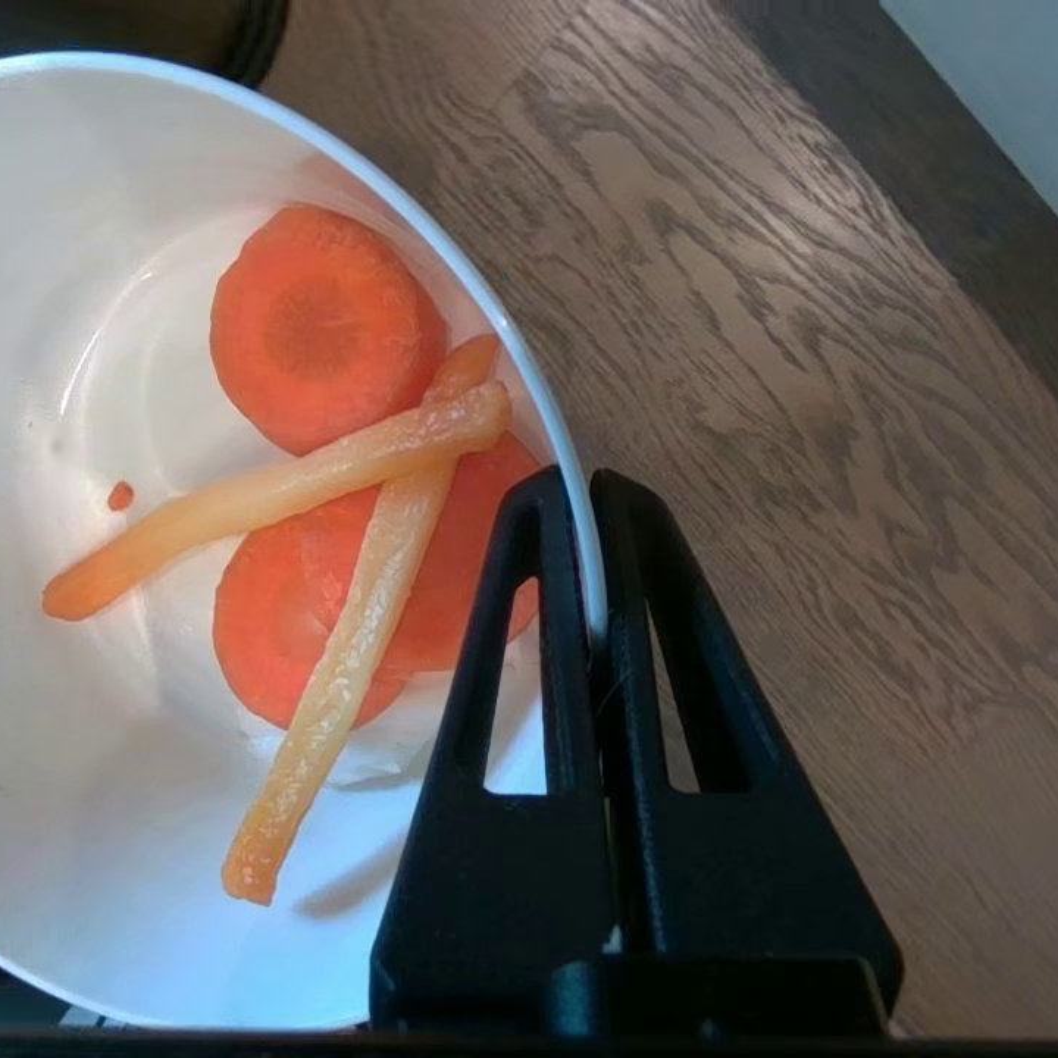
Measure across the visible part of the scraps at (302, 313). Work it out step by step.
Real size ≈ 3.3 cm
Edges: (245, 243), (386, 416)
Size in pixels = √((386 - 245)² + (416 - 243)²) = 223 px
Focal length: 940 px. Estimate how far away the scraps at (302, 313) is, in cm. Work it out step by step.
Depth = focal length · real size / size in pixels = 940 · 3.3 / 223 = 13.9 cm
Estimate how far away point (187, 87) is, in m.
0.10
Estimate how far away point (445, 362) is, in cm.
13.3
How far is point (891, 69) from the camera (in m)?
0.62
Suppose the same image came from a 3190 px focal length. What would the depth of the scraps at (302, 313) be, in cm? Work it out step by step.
Depth = focal length · real size / size in pixels = 3190 · 3.3 / 223 = 47.2 cm
